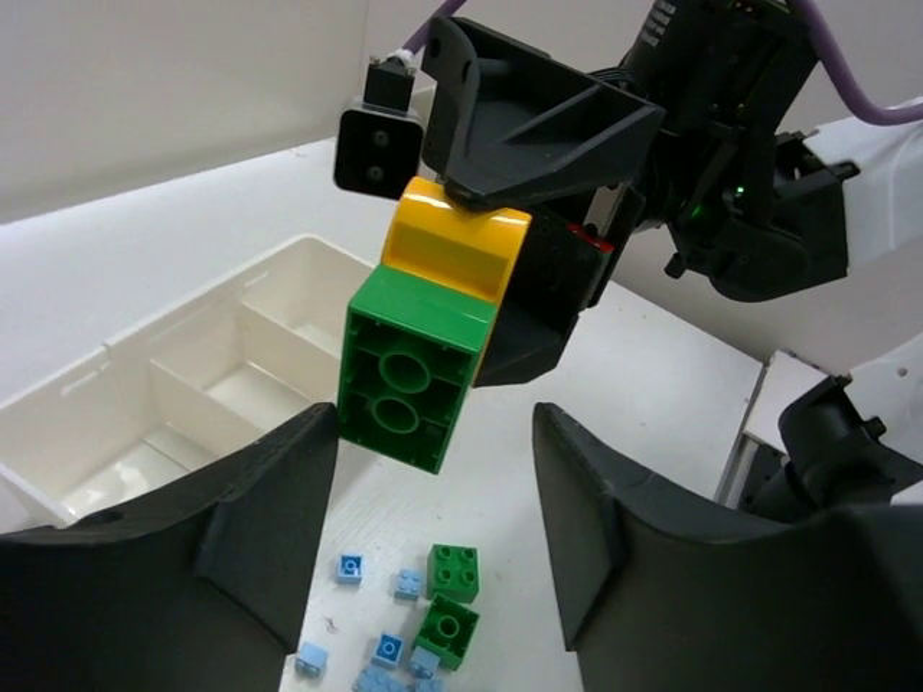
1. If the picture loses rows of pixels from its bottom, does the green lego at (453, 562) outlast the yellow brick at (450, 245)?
no
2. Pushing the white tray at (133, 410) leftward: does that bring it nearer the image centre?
no
